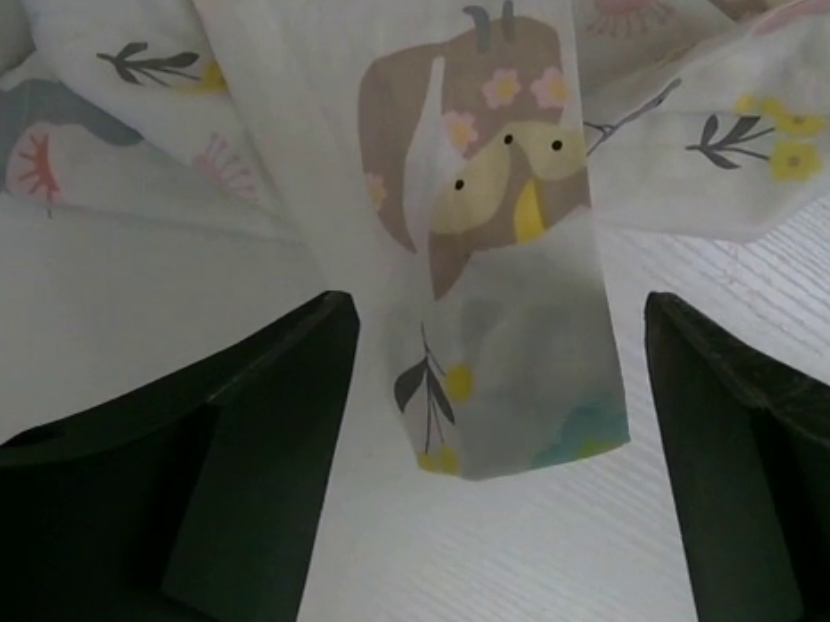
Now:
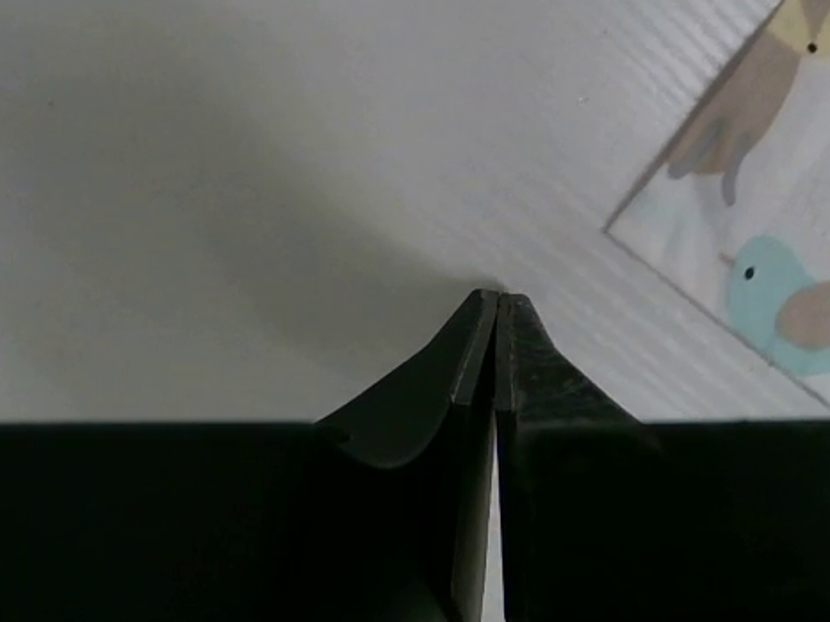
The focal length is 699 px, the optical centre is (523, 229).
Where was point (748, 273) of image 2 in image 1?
out of view
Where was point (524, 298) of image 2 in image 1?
moved
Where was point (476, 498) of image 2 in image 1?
on the gripper
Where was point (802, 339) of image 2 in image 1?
out of view
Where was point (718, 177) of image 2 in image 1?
out of view
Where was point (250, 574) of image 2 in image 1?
on the gripper
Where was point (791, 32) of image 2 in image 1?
out of view
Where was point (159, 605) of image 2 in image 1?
on the gripper
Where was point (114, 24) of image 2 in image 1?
out of view
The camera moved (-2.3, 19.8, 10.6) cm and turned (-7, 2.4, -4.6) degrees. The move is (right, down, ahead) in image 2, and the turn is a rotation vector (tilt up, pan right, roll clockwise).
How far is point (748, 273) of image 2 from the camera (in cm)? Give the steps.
Match in image 1: out of view, so can't triangulate
Depth ≈ 15.7 cm
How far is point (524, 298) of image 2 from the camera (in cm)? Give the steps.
Match in image 1: it moved, so can't triangulate
Depth ≈ 14.2 cm
